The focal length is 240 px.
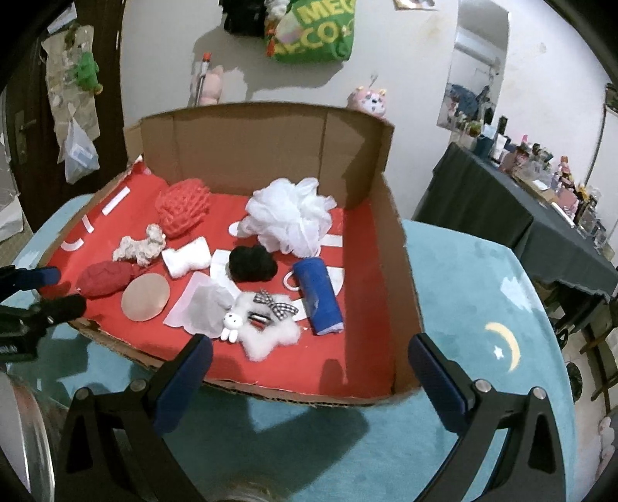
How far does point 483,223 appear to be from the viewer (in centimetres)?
63.1

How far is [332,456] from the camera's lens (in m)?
0.12

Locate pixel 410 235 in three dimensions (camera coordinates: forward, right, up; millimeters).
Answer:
(306, 140, 45)

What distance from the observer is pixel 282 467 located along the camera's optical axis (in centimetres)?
11.4

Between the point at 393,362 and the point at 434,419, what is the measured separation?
0.07 meters

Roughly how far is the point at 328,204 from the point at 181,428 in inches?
9.77

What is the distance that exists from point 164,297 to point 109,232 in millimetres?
151

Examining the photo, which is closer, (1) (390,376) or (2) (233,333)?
(1) (390,376)

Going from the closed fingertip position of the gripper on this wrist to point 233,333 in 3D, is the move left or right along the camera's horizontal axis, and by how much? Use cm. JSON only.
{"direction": "left", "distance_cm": 5.8}

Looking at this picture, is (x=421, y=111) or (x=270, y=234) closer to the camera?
(x=270, y=234)

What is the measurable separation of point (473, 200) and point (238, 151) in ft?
2.69

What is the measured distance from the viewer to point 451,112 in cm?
76.1

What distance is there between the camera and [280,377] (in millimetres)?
157

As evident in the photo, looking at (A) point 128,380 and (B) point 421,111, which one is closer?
(A) point 128,380

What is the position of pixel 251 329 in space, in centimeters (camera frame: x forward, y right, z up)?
(17.0, -4.3, -4.6)

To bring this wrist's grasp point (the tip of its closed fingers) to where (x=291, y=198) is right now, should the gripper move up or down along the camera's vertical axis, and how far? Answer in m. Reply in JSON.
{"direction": "up", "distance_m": 0.102}

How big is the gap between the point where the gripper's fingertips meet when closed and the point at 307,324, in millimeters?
64

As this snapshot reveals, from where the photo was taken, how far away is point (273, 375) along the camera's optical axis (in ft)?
0.52

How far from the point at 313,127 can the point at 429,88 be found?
92.5 centimetres

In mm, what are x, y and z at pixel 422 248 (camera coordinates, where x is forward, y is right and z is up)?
(289, 150, 27)

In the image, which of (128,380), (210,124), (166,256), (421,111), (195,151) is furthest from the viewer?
(421,111)

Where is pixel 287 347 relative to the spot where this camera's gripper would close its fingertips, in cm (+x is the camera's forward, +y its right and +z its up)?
(4.6, -1.8, -2.4)

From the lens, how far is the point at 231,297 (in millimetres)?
190

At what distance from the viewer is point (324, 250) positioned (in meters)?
0.26

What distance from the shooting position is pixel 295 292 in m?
0.21

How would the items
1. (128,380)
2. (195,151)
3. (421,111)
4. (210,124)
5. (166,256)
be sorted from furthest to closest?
(421,111) → (195,151) → (210,124) → (166,256) → (128,380)

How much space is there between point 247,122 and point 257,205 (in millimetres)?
126
